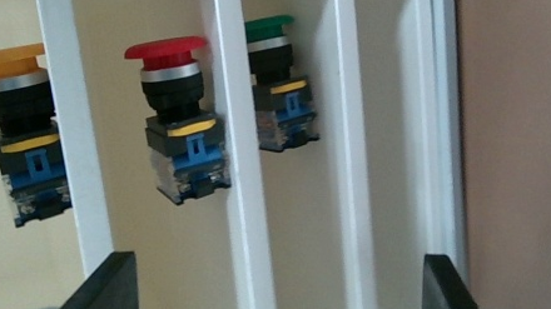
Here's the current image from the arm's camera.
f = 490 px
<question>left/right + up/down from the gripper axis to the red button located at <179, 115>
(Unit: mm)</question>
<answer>left by 53, up by 47</answer>
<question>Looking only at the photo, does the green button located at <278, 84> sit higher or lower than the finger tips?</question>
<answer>Higher</answer>
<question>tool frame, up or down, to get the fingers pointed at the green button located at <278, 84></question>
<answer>up</answer>
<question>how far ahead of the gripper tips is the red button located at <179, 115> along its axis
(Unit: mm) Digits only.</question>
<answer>73</answer>
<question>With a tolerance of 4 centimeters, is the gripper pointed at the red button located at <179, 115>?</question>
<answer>No</answer>
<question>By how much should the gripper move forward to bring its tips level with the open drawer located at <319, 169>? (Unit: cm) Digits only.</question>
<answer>12.6</answer>
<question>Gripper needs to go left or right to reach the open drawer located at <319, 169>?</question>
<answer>right</answer>
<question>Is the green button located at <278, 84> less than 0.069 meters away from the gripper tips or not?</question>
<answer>No</answer>
